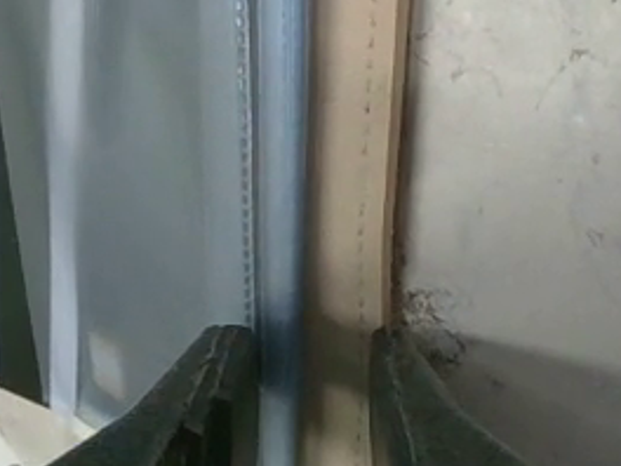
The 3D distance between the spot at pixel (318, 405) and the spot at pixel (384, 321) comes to 0.8 inches.
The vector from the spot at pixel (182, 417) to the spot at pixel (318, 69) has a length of 2.1 inches.
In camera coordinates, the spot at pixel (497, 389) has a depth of 5.6 inches.
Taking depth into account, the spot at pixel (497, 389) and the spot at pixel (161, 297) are 2.2 inches apart.
